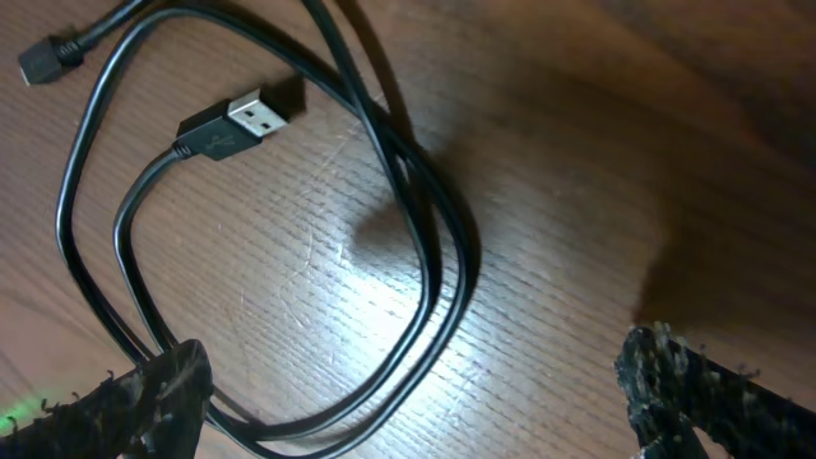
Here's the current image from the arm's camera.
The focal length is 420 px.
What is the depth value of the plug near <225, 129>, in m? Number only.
0.117
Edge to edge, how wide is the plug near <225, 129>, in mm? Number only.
15
